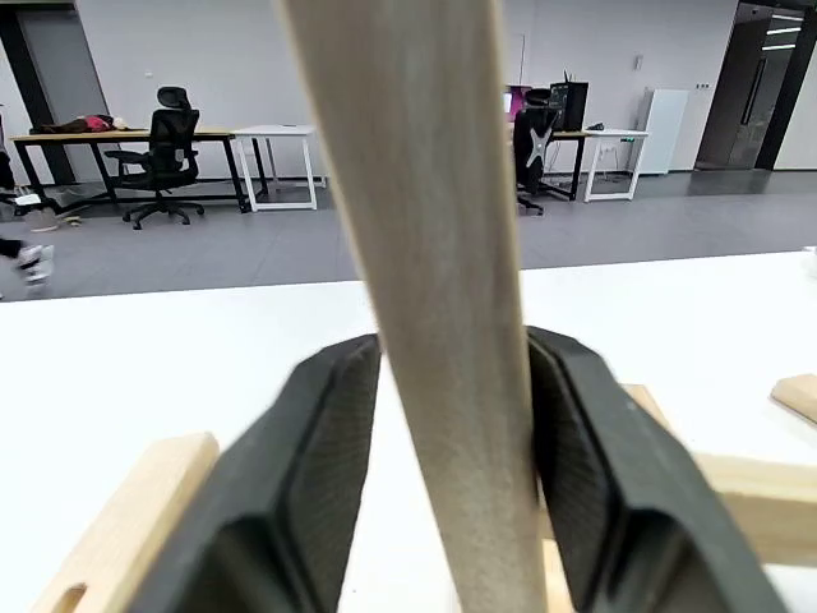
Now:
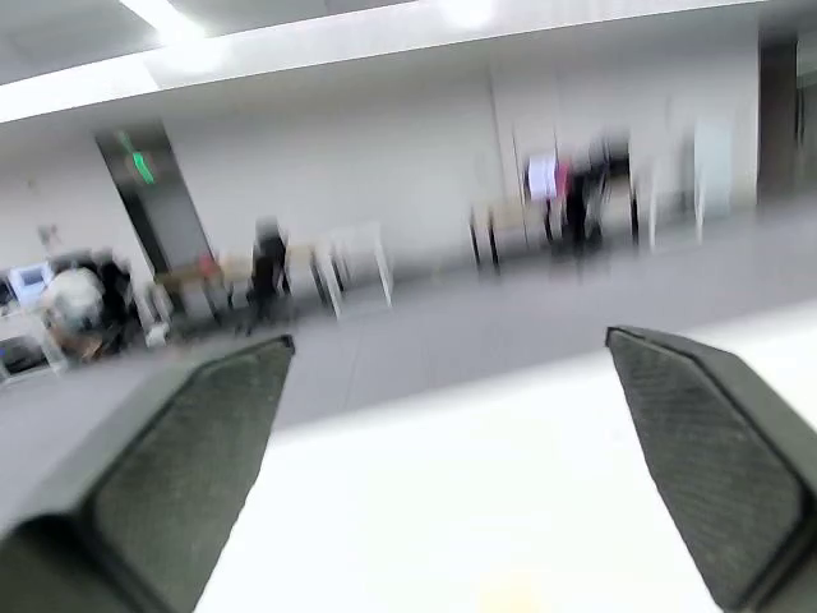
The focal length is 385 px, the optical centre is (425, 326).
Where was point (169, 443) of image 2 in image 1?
on the gripper
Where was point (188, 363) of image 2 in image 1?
on the gripper
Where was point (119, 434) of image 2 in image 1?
on the gripper
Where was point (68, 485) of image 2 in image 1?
on the gripper
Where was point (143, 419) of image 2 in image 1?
on the gripper
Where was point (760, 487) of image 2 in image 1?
on the gripper
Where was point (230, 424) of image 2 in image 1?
on the gripper
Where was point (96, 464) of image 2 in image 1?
on the gripper
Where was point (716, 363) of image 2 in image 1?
on the gripper
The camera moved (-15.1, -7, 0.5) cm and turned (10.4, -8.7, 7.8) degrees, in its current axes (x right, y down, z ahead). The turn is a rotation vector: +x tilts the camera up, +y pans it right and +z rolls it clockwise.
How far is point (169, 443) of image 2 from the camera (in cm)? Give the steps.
Same point in image 1: it moves with the camera, so can't triangulate
Estimated depth ≈ 5.8 cm
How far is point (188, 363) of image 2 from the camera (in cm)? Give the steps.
Same point in image 1: it moves with the camera, so can't triangulate
Estimated depth ≈ 6.8 cm
